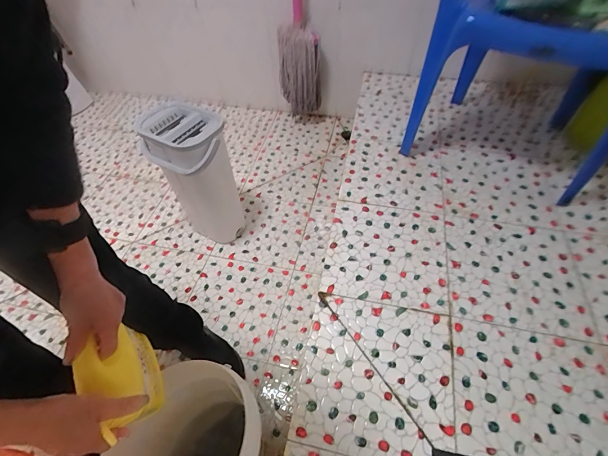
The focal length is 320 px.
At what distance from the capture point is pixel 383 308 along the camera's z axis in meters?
0.73

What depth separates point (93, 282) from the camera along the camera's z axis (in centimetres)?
39.0

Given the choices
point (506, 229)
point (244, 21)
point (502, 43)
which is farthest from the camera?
point (244, 21)

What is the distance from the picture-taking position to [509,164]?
1018 millimetres

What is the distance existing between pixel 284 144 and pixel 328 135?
209 millimetres

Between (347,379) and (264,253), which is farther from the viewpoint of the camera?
(264,253)

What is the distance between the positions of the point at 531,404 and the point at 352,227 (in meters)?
0.53

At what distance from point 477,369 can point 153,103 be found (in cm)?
182.2

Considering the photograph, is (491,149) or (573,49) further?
(491,149)

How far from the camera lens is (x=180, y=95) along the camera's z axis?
5.563 ft

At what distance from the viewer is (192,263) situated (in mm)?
1081

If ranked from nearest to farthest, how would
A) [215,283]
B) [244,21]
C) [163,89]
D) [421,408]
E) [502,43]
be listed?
[421,408], [502,43], [215,283], [244,21], [163,89]

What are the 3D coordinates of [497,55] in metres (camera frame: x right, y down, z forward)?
(0.698, -0.621, 1.144)

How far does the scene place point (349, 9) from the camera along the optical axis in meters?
1.18

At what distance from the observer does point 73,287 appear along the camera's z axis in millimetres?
371

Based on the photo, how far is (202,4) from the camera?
4.142ft

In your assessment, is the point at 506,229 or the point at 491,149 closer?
the point at 506,229

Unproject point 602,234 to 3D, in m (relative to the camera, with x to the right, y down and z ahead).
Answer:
(0.780, 0.017, 0.832)

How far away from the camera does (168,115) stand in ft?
2.98

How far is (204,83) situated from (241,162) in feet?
1.58

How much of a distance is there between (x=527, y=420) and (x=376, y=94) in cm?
110.8

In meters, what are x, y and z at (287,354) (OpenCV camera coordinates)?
(-0.046, 0.350, 0.881)

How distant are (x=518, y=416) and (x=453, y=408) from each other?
117 mm
